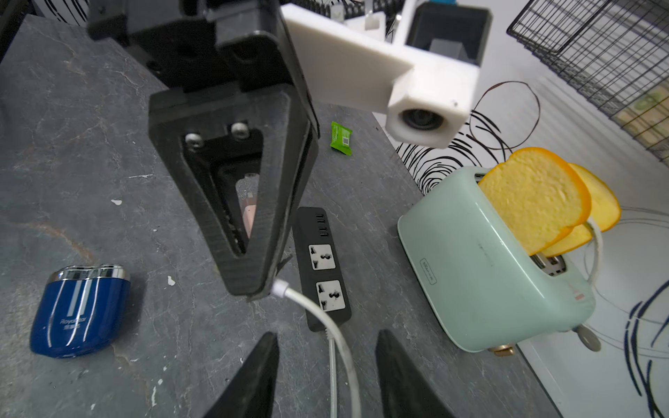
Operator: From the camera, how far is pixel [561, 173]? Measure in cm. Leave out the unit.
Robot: 24.8
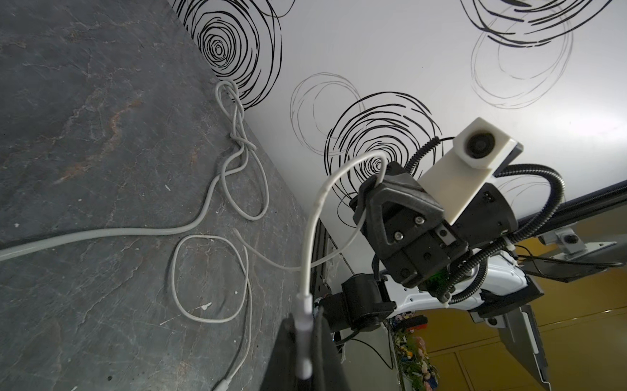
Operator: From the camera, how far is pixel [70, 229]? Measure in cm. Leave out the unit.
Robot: 20.0
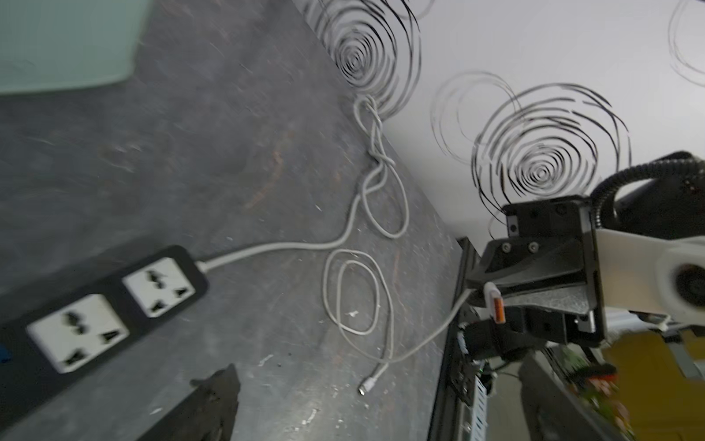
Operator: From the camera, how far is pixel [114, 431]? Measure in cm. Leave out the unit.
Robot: 21.8
